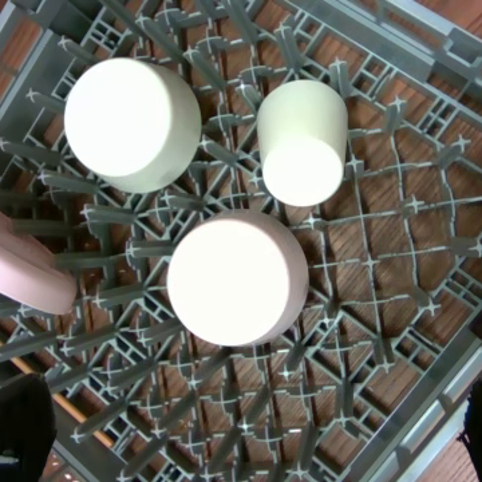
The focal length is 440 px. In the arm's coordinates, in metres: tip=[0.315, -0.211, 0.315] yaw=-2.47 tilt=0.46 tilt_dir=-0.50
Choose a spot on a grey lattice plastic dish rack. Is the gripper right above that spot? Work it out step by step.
Grey lattice plastic dish rack: at (330, 419)
Spot straight below the gripper: (325, 276)
Error right in the picture ≈ 0.006 m
Error up in the picture ≈ -0.132 m
Picture right, in the arm's axes = (cos(yaw), sin(yaw)) = (cos(-2.47), sin(-2.47)) = (-0.783, -0.622)
Picture up, in the arm's axes = (-sin(yaw), cos(yaw)) = (0.622, -0.783)
Move = error right × picture right + error up × picture up = 0.006 × (-0.783, -0.622) + (-0.132) × (0.622, -0.783) = (-0.087, 0.100) m
Goal = tip + move = (0.315, -0.211) + (-0.087, 0.100) = (0.228, -0.111) m
Length of the move = √((-0.087)² + 0.100²) = 0.133 m
Lined up (within 0.02 m)? 0.133 ≥ 0.02, so no
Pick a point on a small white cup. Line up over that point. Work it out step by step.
Small white cup: at (303, 118)
Spot straight below the gripper: (325, 276)
Error right in the picture ≈ -0.012 m
Error up in the picture ≈ 0.121 m
Picture right, in the arm's axes = (cos(yaw), sin(yaw)) = (cos(-2.47), sin(-2.47)) = (-0.783, -0.622)
Picture up, in the arm's axes = (-sin(yaw), cos(yaw)) = (0.622, -0.783)
Move = error right × picture right + error up × picture up = -0.012 × (-0.783, -0.622) + 0.121 × (0.622, -0.783) = (0.085, -0.087) m
Goal = tip + move = (0.315, -0.211) + (0.085, -0.087) = (0.400, -0.298) m
Length of the move = √(0.085² + (-0.087)²) = 0.122 m
Already lined up (within 0.02 m)? 0.122 ≥ 0.02, so no
